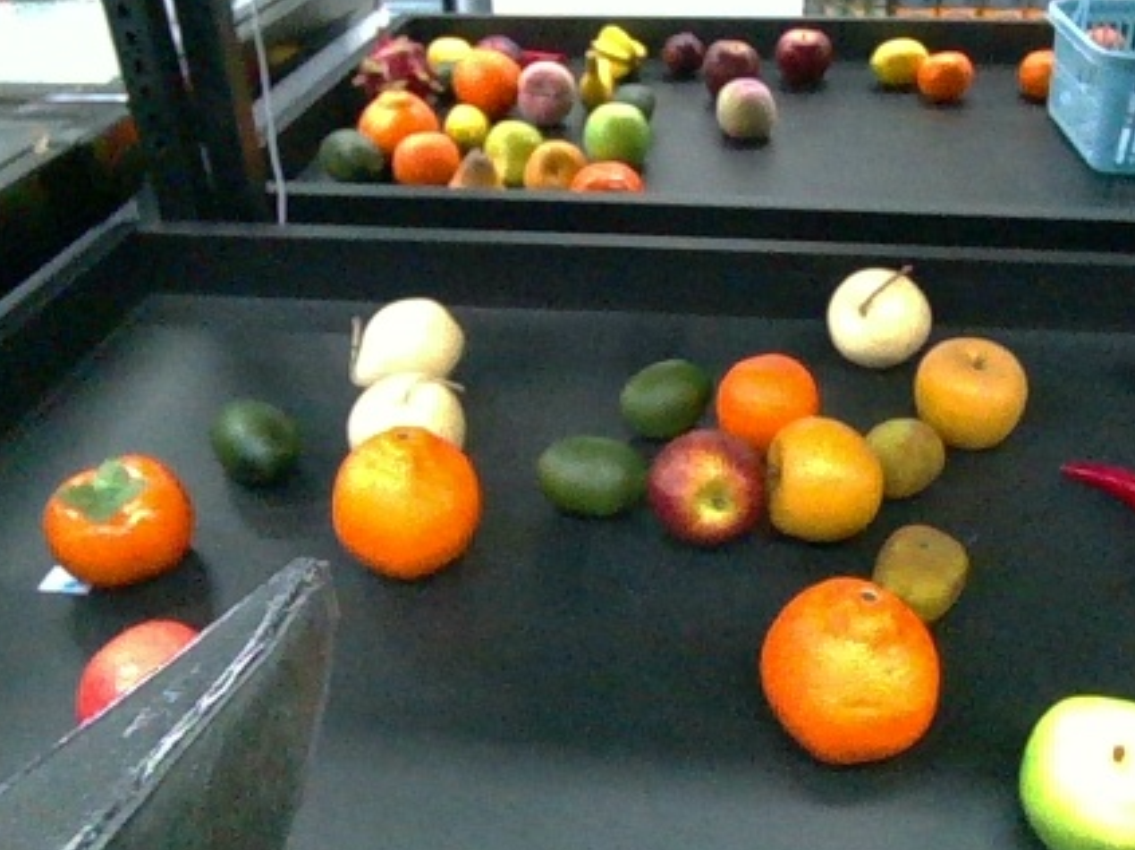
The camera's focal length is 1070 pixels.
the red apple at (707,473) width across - 8.1 cm.
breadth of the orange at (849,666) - 9.8 cm.
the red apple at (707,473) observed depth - 72.2 cm.
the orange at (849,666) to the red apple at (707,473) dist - 19.5 cm.
